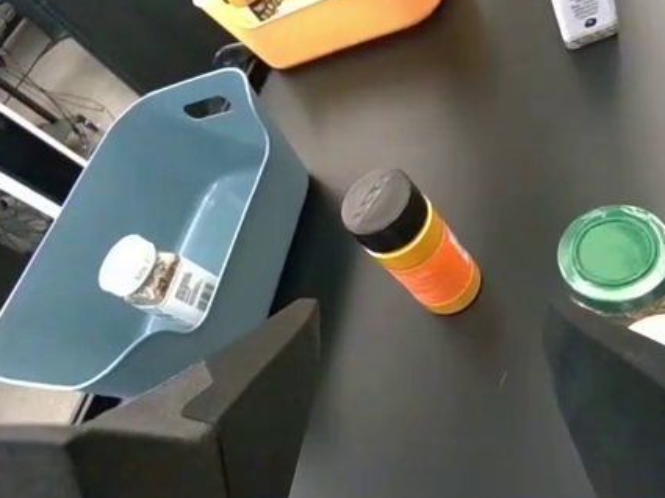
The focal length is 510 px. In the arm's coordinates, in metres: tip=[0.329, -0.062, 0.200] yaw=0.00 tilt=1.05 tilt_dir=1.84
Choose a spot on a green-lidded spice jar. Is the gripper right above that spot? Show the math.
Green-lidded spice jar: pixel (617, 259)
Where the gripper would land: (579, 487)
Gap right in the picture: about 0.045 m
Gap up in the picture: about 0.061 m
Picture right, in the arm's axes = (cos(yaw), sin(yaw)) = (cos(0.00), sin(0.00)) = (1.000, 0.000)
Picture up, in the arm's axes = (-sin(yaw), cos(yaw)) = (0.000, 1.000)
Move = gap right * picture right + gap up * picture up = 0.045 * (1.000, 0.000) + 0.061 * (0.000, 1.000) = (0.045, 0.061) m
New position = tip + move = (0.329, -0.062) + (0.045, 0.061) = (0.374, -0.001) m
Length of the move = sqrt(0.045^2 + 0.061^2) = 0.076 m
Lined up (within 0.02 m)? 0.076 >= 0.02, so no
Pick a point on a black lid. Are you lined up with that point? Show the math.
Black lid: pixel (384, 210)
Where the gripper would land: (579, 487)
Gap right in the picture: about -0.059 m
Gap up in the picture: about 0.122 m
Picture right, in the arm's axes = (cos(yaw), sin(yaw)) = (cos(0.00), sin(0.00)) = (1.000, 0.000)
Picture up, in the arm's axes = (-sin(yaw), cos(yaw)) = (0.000, 1.000)
Move = gap right * picture right + gap up * picture up = -0.059 * (1.000, 0.000) + 0.122 * (0.000, 1.000) = (-0.059, 0.122) m
New position = tip + move = (0.329, -0.062) + (-0.059, 0.122) = (0.270, 0.060) m
Length of the move = sqrt((-0.059)^2 + 0.122^2) = 0.136 m
Lined up (within 0.02 m)? 0.136 >= 0.02, so no
